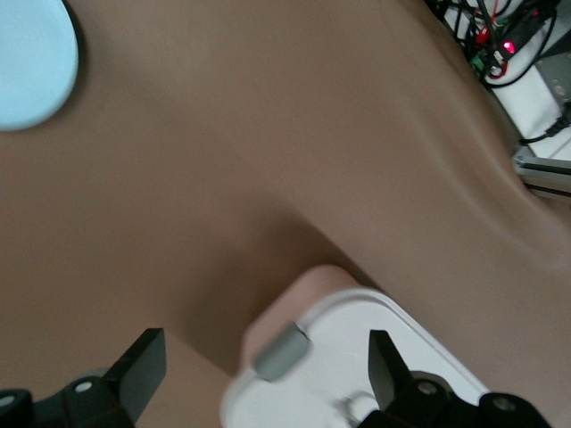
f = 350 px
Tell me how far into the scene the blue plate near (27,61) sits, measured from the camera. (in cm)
About 39.0 cm.
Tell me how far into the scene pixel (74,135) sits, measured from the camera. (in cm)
About 41.9 cm.
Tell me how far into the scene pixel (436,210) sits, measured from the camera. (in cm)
About 51.0 cm.
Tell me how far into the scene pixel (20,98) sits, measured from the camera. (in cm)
About 39.6 cm.
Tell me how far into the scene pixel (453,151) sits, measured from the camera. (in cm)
About 48.8 cm.
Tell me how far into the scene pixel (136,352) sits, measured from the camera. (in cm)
About 12.6 cm.
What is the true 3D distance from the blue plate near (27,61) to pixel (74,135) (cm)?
8.9 cm
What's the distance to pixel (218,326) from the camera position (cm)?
I'd say 50.8 cm.
